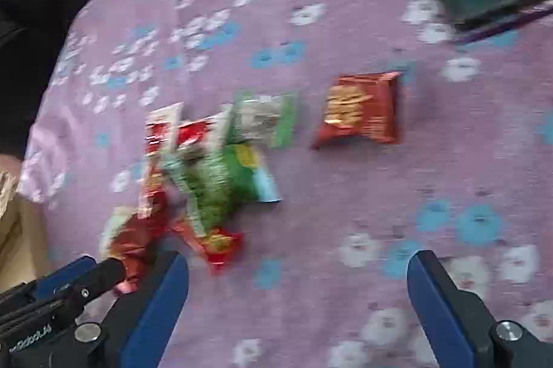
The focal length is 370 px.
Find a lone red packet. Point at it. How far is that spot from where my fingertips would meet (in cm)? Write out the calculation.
Where the fingertips would meet: pixel (301, 259), depth ≈ 12.9 cm
Lone red packet: pixel (357, 110), depth ≈ 19.3 cm
Forward = object depth − fingertip depth = 19.3 − 12.9 = 6.4 cm
Right of the fingertips ≈ 3.0 cm
Down from the fingertips ≈ -6.1 cm
Total distance = √(forward² + right² + down²) = √(6.4² + 3.0² + (-6.1)²) = 9.3 cm
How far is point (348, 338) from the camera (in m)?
0.17
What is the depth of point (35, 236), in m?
0.36
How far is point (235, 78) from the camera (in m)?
0.30
